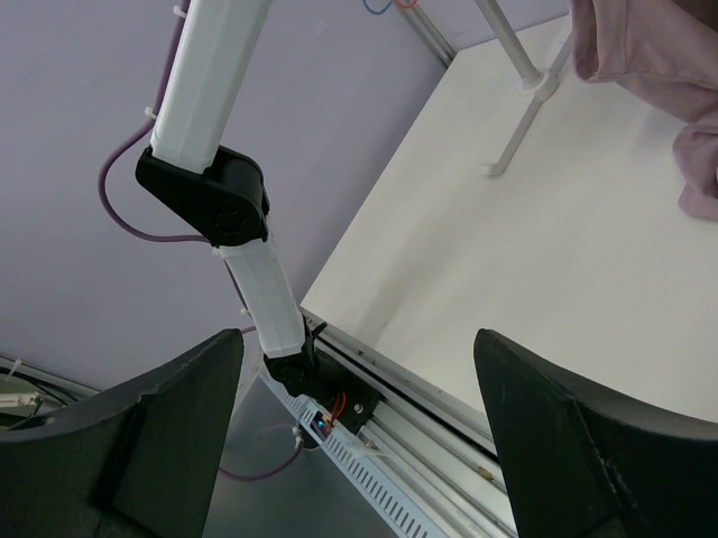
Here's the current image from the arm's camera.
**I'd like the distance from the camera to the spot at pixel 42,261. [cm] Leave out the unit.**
72.1

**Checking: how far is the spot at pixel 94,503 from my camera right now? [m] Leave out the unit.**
0.067

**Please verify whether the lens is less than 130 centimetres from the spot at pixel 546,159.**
yes

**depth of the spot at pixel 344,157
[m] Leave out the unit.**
0.979

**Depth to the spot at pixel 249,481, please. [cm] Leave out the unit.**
74.8

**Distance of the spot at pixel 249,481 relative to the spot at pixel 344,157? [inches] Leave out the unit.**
26.6

